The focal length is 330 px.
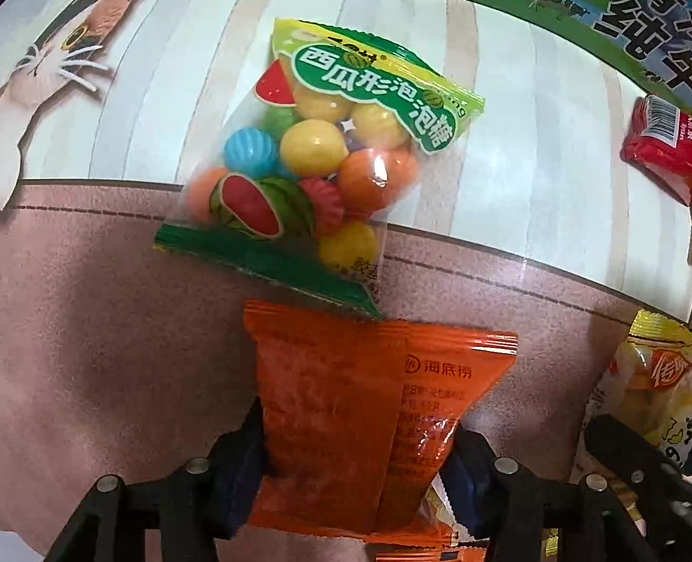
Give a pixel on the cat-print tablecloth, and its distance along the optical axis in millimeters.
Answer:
(82, 329), 94 millimeters

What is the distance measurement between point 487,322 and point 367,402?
50 mm

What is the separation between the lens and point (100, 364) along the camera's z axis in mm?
95

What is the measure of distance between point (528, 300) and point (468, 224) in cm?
3.5

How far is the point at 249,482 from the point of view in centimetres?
7.3

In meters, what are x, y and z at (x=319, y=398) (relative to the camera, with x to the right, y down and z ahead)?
(-0.007, 0.030, 0.081)

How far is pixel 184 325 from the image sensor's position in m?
0.10

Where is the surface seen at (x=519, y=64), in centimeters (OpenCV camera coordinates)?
(6.8, -8.9, 9.4)

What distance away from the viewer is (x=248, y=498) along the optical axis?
7.0 cm

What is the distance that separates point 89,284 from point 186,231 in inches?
1.97

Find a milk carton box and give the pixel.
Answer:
(663,27)

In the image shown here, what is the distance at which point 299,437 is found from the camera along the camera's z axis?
82 mm

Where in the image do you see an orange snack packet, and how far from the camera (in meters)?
[361, 412], 0.080 meters

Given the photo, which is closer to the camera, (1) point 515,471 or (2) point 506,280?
(1) point 515,471

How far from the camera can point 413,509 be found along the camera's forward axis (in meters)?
0.08

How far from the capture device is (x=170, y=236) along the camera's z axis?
87mm

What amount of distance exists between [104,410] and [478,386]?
0.14 m

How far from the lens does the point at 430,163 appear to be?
0.310 feet
